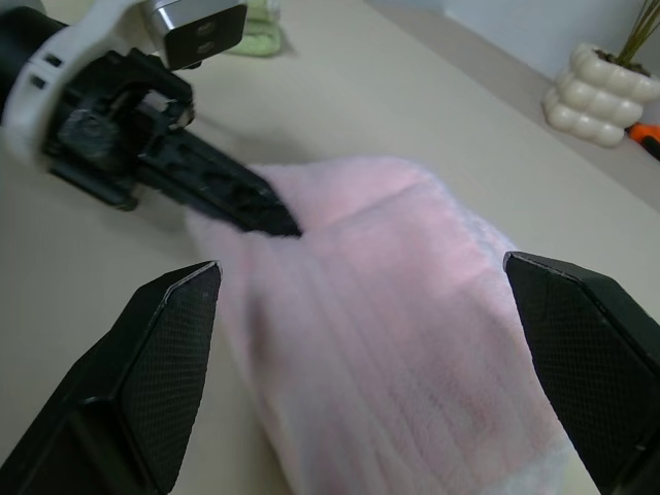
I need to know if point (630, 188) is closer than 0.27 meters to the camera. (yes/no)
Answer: No.
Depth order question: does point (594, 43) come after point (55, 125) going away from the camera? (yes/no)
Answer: Yes.
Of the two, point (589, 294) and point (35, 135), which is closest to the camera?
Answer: point (589, 294)
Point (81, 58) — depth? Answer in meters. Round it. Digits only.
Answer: 0.14
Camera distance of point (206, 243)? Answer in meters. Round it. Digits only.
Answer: 0.18
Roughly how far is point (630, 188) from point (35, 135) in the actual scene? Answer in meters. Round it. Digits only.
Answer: 0.45
